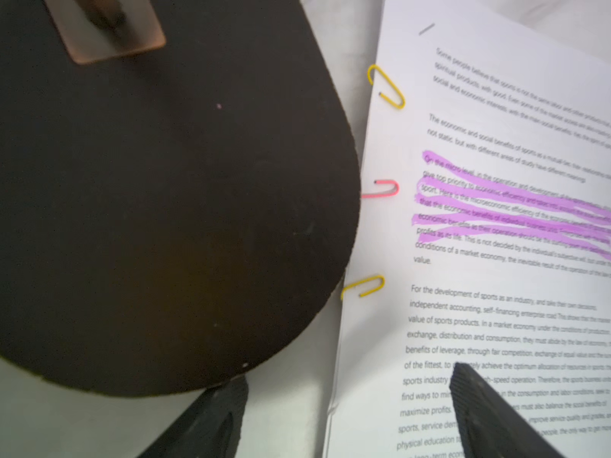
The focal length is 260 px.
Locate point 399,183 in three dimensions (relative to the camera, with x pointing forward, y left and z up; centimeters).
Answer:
(11.4, -4.4, 2.0)

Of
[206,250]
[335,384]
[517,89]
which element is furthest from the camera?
[517,89]

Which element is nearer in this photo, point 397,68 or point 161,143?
point 161,143

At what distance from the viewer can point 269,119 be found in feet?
0.30

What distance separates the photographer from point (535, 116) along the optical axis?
12.9cm

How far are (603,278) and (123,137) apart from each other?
0.800 ft

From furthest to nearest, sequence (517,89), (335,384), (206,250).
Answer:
(517,89), (335,384), (206,250)

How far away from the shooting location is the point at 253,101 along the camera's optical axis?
9.0cm

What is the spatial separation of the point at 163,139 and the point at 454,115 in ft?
0.41

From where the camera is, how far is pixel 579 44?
0.14 m

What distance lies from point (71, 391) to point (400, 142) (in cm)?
14.7

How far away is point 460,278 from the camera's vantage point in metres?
0.12

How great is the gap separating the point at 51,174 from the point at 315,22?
4.13 inches

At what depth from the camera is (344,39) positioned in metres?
0.11

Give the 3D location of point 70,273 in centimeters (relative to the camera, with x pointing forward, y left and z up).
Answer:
(7.9, 6.2, -1.1)

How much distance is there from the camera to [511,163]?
12.5 cm

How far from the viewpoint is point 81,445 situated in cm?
9.2

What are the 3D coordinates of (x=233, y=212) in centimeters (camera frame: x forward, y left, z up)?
(8.6, 2.2, 0.5)

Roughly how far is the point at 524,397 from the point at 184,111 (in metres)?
0.19

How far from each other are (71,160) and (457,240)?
14.5 cm

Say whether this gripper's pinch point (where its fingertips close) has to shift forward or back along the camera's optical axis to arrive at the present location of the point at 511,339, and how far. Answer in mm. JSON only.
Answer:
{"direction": "forward", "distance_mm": 25}

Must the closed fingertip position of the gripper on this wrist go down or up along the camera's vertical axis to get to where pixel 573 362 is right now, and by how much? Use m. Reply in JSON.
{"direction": "down", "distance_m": 0.020}

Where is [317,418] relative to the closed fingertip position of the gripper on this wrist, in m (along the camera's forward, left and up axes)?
(0.009, 0.009, -0.021)

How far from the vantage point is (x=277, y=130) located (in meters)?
0.09

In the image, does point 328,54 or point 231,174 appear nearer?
point 231,174

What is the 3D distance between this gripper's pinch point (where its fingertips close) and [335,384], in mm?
14

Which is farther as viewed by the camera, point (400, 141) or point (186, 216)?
point (400, 141)
